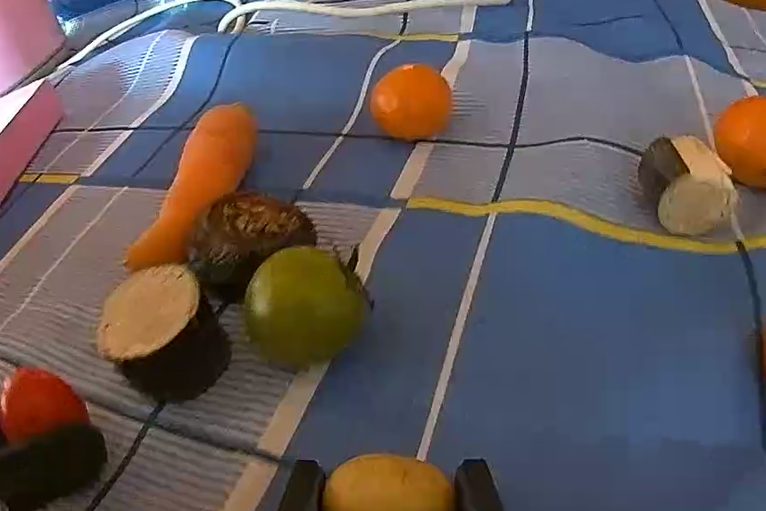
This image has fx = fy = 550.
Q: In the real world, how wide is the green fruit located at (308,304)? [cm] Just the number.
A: 3.2
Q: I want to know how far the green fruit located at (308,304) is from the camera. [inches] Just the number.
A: 5.5
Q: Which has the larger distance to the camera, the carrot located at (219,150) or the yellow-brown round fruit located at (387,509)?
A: carrot
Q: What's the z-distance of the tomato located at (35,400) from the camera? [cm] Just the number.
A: 12.4
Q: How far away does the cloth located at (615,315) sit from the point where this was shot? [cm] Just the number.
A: 15.3
